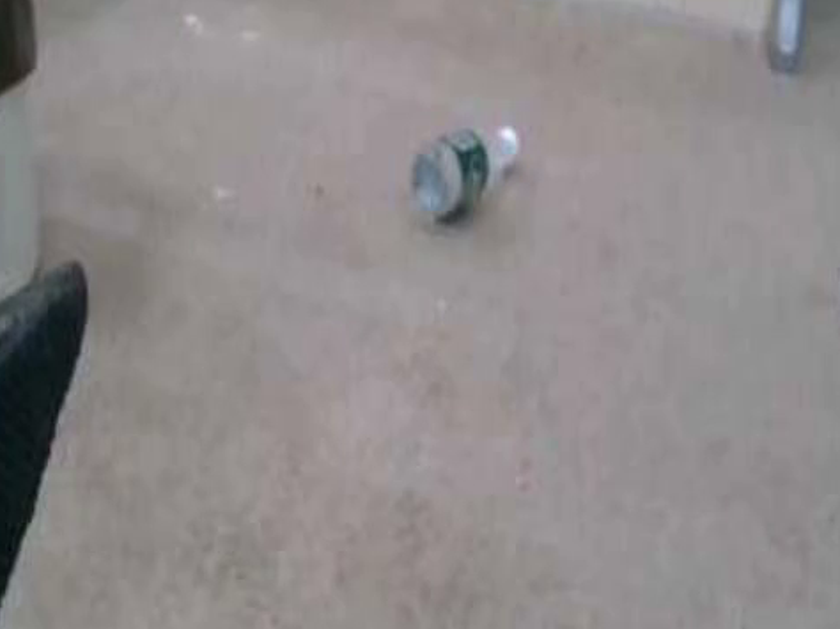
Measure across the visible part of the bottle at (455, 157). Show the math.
True size ≈ 7.3 cm
Edges: (438, 140), (487, 189)
Apparent size = √((487 - 438)² + (189 - 140)²) = 69 px
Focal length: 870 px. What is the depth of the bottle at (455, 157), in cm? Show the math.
Depth = focal length · true size / apparent size = 870 · 7.3 / 69 = 92.0 cm
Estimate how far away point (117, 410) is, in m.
0.660
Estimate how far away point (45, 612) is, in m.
0.528
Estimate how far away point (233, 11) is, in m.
1.310
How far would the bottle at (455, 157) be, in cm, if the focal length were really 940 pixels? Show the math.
Depth = focal length · true size / apparent size = 940 · 7.3 / 69 = 99.4 cm
